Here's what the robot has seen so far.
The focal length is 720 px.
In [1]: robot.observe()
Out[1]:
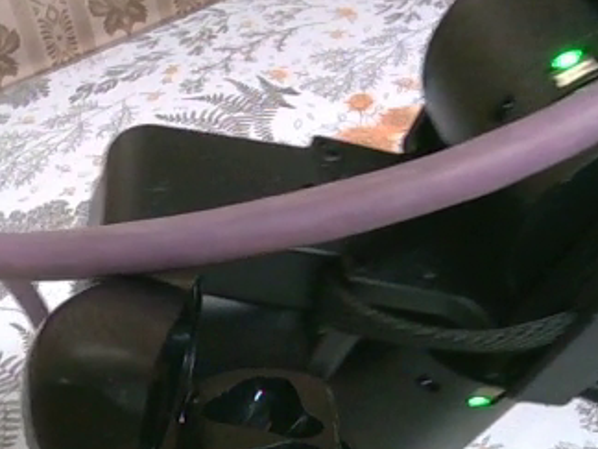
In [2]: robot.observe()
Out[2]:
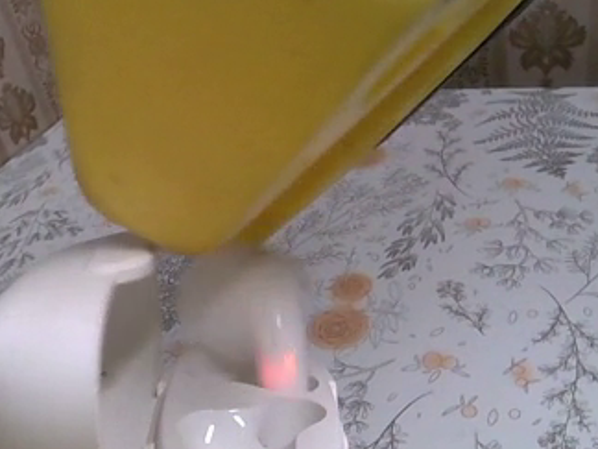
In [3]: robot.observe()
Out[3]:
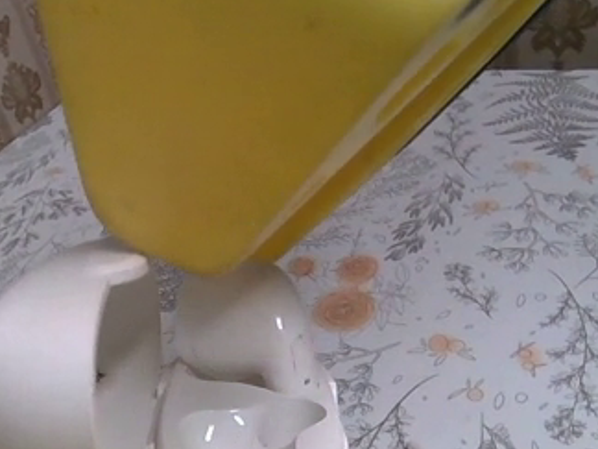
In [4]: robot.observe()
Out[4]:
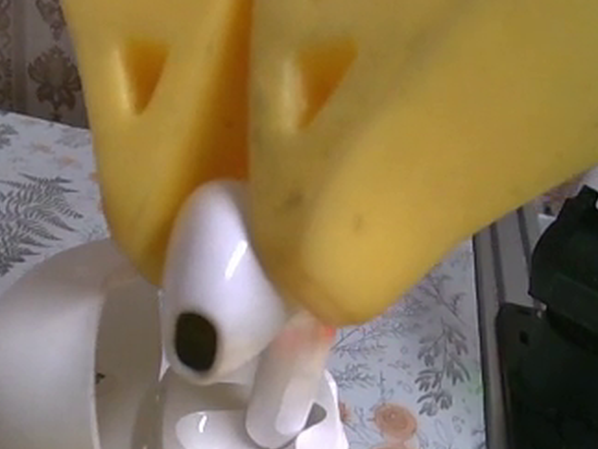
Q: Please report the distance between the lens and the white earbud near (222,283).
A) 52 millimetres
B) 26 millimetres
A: A
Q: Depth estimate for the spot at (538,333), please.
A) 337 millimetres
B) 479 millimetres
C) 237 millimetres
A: B
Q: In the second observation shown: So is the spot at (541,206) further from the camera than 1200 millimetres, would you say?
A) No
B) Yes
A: A
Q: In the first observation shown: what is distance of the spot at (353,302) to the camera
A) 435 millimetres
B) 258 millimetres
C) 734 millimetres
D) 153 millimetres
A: D
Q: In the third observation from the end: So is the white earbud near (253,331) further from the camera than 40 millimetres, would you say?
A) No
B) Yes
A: B
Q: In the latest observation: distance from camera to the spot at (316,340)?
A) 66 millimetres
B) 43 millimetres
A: A
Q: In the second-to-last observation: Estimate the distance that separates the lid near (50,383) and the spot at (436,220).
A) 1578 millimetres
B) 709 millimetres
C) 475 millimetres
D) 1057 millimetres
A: C
